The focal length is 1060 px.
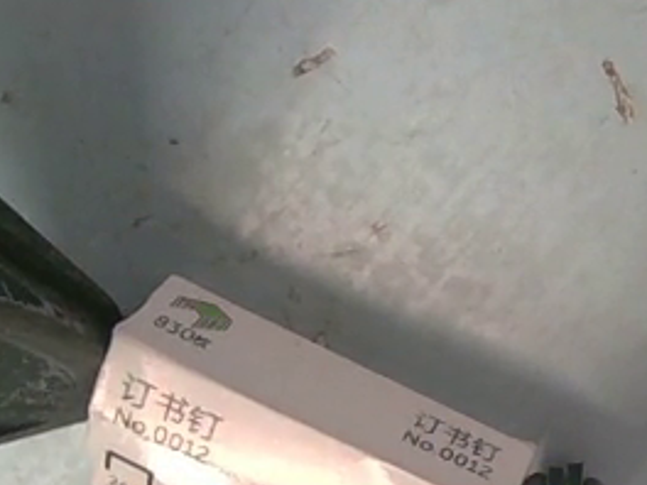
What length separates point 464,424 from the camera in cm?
13.7

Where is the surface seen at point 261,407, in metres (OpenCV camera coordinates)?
(-0.007, 0.021, 0.135)

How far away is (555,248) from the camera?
0.435 ft

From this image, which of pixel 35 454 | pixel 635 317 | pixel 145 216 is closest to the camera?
pixel 635 317

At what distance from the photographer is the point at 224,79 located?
0.141 meters

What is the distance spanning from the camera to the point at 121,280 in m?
0.157

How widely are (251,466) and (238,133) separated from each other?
42 mm

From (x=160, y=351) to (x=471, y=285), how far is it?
0.130ft

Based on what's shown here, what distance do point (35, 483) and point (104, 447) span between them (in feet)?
0.127

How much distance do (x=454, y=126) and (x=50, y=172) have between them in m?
0.056

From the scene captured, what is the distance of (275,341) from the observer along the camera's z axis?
0.467 ft

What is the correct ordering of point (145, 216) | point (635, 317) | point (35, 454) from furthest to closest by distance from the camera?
1. point (35, 454)
2. point (145, 216)
3. point (635, 317)

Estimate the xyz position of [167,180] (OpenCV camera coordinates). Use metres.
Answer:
(-0.019, -0.008, 0.149)

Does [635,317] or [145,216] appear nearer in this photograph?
[635,317]

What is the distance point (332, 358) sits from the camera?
142 mm

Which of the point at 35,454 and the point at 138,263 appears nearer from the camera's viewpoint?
the point at 138,263

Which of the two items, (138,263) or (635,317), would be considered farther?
(138,263)

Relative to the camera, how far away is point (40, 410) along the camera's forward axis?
0.142m

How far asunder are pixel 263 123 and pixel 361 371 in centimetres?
3.4

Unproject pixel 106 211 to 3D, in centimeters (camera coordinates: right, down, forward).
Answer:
(-2.8, -0.4, 15.4)

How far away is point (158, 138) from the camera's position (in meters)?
0.147

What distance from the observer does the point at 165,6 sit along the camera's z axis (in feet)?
0.459
